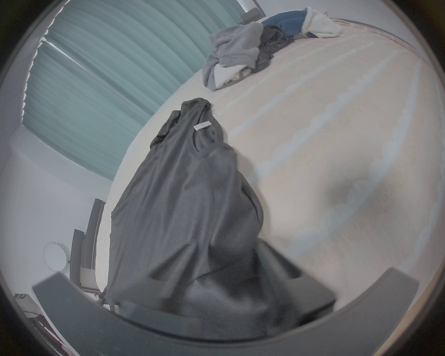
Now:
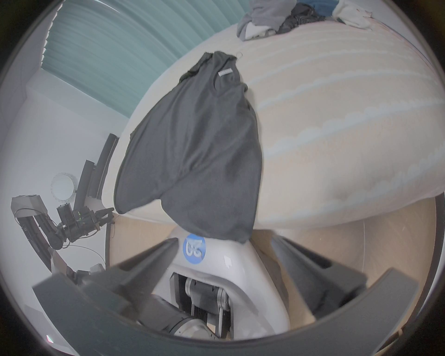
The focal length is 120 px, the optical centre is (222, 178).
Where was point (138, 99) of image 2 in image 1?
[119, 161]
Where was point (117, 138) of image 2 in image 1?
[104, 202]
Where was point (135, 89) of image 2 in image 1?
[114, 151]
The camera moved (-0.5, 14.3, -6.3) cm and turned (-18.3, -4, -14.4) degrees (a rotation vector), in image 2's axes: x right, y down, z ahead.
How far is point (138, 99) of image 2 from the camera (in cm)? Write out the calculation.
In image 1: (119, 161)
Lens distortion: too large to triangulate
Depth by eye ≈ 161.1 cm
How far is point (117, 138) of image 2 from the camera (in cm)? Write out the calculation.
In image 1: (104, 202)
Lens distortion: too large to triangulate
Depth by eye ≈ 178.3 cm
